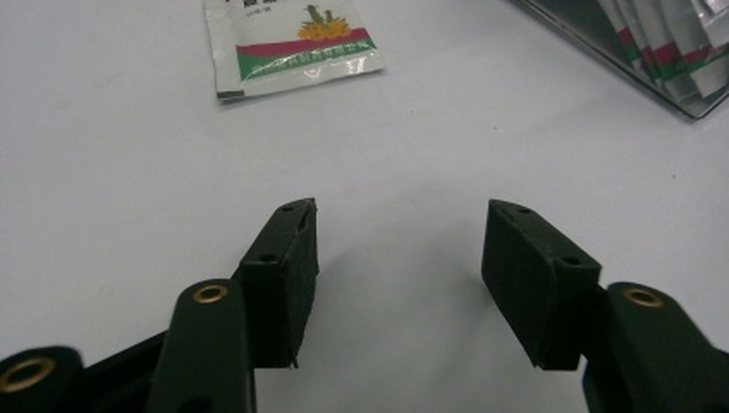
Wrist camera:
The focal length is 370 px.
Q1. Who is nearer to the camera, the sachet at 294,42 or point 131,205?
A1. The nearer one is point 131,205.

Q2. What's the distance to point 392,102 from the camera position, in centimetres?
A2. 15.2 cm from the camera.

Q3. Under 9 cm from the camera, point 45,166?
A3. no

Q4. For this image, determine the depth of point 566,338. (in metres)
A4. 0.068 m.

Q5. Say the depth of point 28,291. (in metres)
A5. Close to 0.110 m.

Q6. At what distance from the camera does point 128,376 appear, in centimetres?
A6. Looks like 6.1 cm.

